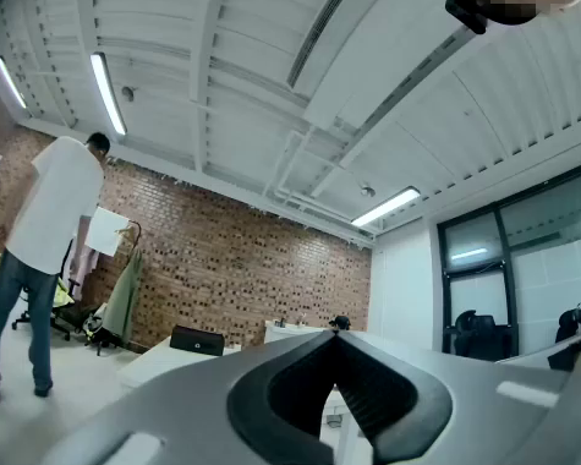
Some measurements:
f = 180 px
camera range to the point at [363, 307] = 3.00 m
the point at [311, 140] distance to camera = 2.08 m
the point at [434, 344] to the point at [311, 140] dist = 3.03 m
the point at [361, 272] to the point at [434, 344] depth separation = 1.57 m
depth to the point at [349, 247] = 3.31 m
